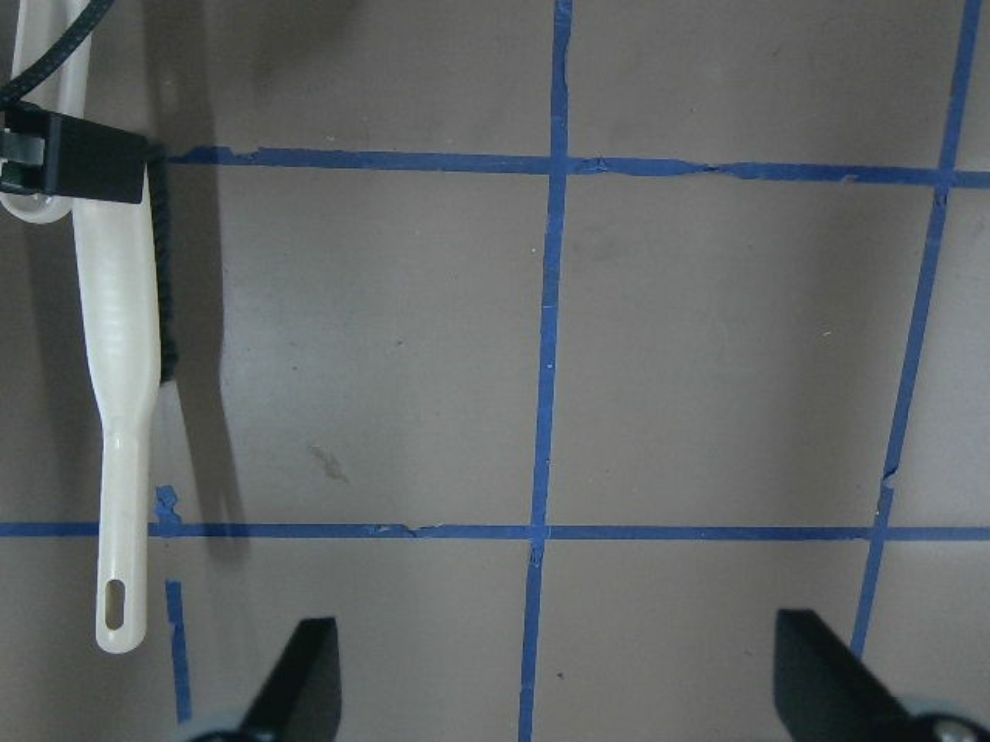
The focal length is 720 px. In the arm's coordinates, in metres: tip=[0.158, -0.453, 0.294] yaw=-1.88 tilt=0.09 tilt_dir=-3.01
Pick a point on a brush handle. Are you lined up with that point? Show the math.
Brush handle: at (115, 246)
Going straight down, the gripper lands at: (498, 369)
Error right in the image ≈ -0.200 m
Error up in the image ≈ 0.084 m
Image right, in the arm's axes = (cos(yaw), sin(yaw)) = (cos(-1.88), sin(-1.88)) = (-0.304, -0.953)
Image up, in the arm's axes = (-sin(yaw), cos(yaw)) = (0.953, -0.304)
Move = error right × image right + error up × image up = -0.200 × (-0.304, -0.953) + 0.084 × (0.953, -0.304) = (0.141, 0.165) m
New position = tip + move = (0.158, -0.453) + (0.141, 0.165) = (0.299, -0.288) m
Distance to move = √(0.141² + 0.165²) = 0.217 m
Lined up (within 0.02 m)? 0.217 ≥ 0.02, so no
